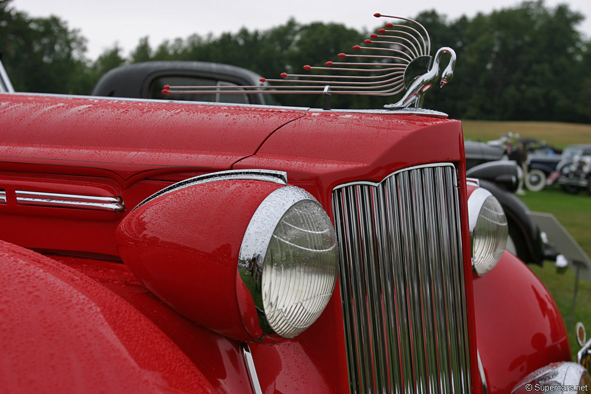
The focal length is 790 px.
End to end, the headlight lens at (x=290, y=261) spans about 0.24 m.
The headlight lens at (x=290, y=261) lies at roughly 1.25 m from the camera.
